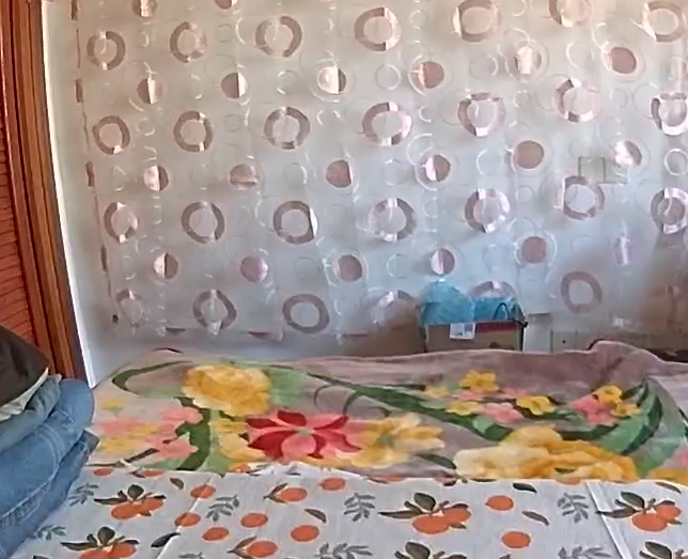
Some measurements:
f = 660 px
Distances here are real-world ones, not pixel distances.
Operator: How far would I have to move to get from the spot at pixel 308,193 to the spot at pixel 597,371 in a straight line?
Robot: 1.1 metres
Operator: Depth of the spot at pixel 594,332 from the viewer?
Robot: 2.1 metres
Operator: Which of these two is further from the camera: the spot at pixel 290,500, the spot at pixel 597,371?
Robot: The spot at pixel 597,371
